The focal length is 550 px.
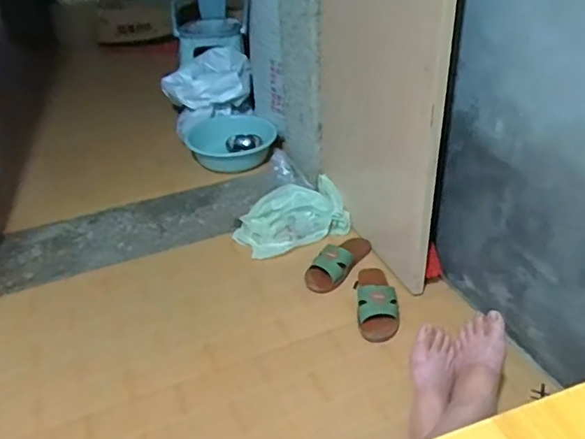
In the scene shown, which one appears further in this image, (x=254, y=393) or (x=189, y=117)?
(x=189, y=117)

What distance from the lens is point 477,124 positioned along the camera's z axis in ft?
3.459

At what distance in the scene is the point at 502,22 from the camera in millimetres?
948

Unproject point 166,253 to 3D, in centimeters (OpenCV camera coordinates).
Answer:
(-32.4, 8.7, 141.4)

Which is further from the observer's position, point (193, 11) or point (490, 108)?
point (193, 11)

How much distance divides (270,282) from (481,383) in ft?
1.912

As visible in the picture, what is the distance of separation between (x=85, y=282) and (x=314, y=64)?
777mm

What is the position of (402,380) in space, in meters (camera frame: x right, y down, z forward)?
(0.209, 0.305, 1.040)

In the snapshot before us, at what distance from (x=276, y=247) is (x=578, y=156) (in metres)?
0.737

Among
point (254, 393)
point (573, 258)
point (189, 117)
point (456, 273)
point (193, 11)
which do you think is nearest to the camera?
point (573, 258)

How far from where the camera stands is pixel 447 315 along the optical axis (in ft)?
3.907

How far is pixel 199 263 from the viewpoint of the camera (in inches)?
53.87

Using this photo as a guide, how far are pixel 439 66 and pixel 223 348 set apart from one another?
2.344 ft

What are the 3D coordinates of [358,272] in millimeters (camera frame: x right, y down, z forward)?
(154, 124, 1290)

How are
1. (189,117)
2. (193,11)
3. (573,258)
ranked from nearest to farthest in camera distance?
(573,258), (189,117), (193,11)

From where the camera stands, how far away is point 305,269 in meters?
1.328

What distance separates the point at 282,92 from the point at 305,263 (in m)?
0.636

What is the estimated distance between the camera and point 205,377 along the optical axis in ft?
3.610

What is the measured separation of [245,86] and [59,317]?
1004 millimetres

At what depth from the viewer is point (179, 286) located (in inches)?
51.75

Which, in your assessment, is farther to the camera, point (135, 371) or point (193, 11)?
point (193, 11)

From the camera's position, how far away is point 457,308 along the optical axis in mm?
1224

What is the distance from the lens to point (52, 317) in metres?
1.232
